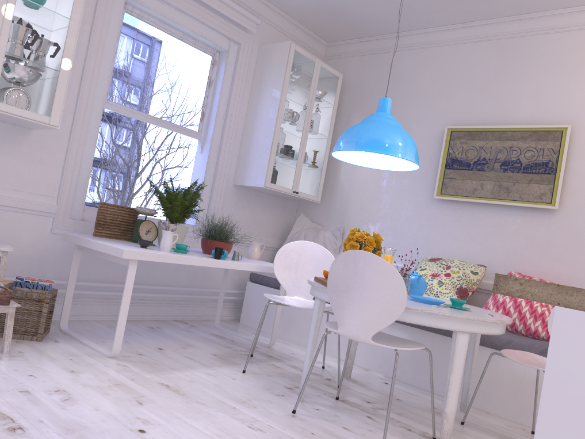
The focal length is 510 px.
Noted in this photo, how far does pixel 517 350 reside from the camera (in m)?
2.84

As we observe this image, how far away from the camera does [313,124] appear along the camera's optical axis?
4819 millimetres

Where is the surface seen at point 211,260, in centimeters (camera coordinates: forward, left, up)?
(326, 51, -26)

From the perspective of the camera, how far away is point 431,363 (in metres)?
2.48

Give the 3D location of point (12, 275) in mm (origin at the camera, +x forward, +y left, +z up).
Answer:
(3326, 1825, -367)

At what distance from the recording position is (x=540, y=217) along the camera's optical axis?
3831mm

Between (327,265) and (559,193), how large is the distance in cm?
179

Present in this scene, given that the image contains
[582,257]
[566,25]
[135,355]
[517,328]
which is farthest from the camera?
[566,25]

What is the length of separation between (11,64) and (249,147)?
2.14m

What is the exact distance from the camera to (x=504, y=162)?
400 cm

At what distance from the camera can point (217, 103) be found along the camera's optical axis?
4.50 metres

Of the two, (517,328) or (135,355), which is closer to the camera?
(135,355)

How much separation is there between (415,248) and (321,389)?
1862 millimetres

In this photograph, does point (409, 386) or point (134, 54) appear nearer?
point (409, 386)

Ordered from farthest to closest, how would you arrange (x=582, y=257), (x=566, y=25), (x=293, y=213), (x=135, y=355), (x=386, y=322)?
(x=293, y=213) > (x=566, y=25) > (x=582, y=257) > (x=135, y=355) > (x=386, y=322)

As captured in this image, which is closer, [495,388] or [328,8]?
[495,388]

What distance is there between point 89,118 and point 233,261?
57.6 inches

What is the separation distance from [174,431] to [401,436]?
109 cm

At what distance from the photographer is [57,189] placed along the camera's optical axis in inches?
137

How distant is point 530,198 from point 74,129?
11.0 ft

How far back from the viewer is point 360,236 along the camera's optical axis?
2900 millimetres

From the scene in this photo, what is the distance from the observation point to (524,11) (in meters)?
4.02

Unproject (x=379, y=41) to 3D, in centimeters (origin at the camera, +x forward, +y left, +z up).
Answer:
(499, -85, 174)
